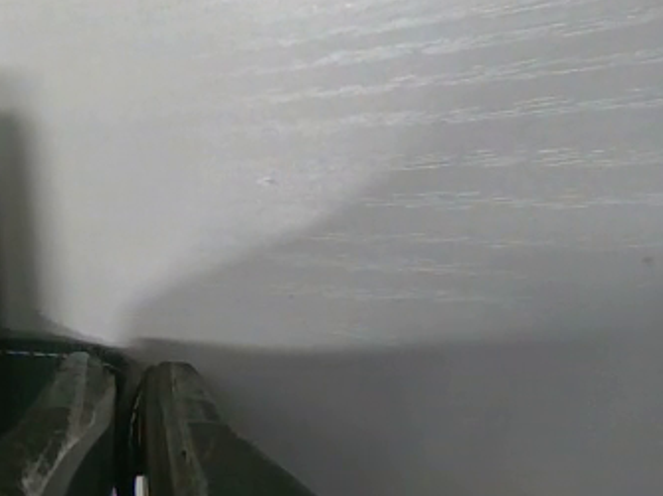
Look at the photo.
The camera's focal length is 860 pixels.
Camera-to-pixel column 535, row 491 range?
~126 millimetres
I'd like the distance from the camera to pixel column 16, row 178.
~150 millimetres
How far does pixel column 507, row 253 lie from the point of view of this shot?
~119 millimetres
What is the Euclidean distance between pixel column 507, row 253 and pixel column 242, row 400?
~51 millimetres
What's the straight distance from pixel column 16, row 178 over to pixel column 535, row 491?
~100 millimetres
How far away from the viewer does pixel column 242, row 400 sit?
~143 millimetres
